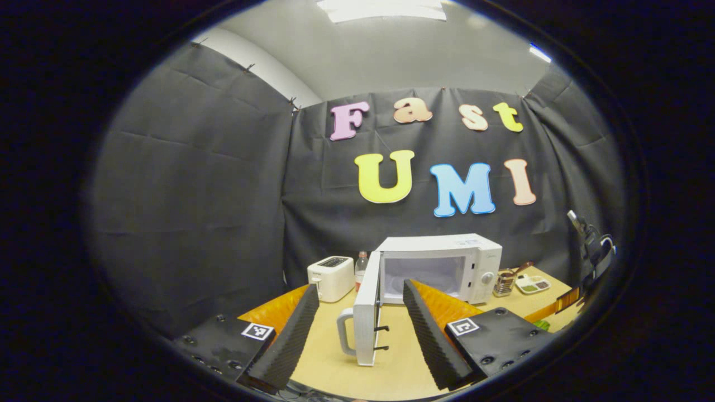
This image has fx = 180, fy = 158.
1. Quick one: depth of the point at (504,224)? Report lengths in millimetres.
Approx. 761 millimetres.
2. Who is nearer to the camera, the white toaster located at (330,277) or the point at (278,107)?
The white toaster located at (330,277).
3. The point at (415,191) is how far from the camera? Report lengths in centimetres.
Approx. 94.5 centimetres.
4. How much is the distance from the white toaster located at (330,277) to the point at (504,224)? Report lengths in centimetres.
Approx. 96.8 centimetres.
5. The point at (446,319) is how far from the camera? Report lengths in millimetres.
Approx. 75 millimetres.
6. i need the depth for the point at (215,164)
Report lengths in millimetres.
Approx. 685 millimetres.
